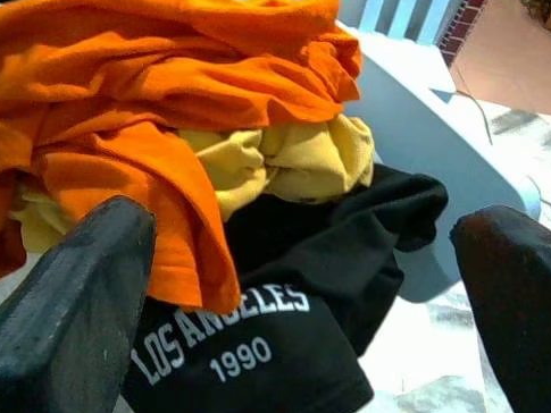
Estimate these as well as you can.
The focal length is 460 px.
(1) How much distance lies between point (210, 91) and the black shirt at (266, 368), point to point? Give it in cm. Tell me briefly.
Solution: Roughly 17.6 centimeters in a straight line.
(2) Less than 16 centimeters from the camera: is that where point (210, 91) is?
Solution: nope
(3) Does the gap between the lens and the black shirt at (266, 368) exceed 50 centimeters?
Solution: nope
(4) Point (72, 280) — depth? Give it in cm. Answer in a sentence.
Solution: The depth is 6.5 centimeters.
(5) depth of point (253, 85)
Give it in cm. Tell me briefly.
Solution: Somewhere near 29.8 centimeters.
